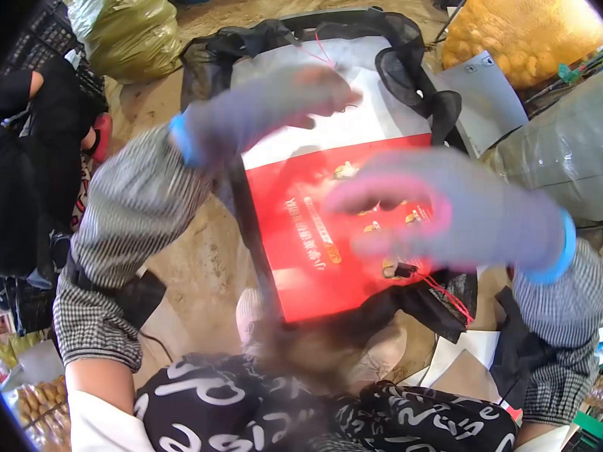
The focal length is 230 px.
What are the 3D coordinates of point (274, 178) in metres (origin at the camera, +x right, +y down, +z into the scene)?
(-0.034, -0.059, 0.285)

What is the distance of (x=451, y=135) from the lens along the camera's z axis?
0.275 metres

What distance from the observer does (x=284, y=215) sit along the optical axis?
0.852ft

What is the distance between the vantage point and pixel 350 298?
206mm

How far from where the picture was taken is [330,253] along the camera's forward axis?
23.2 centimetres

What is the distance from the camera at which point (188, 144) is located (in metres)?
0.136

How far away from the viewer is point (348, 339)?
47.1 cm

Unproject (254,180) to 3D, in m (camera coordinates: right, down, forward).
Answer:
(-0.058, -0.056, 0.283)

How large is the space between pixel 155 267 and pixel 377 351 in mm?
635

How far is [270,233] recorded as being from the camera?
240mm

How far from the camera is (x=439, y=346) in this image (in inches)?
19.43

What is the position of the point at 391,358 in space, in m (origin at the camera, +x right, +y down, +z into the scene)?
(0.217, 0.328, 0.475)

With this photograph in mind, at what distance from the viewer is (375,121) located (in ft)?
1.009
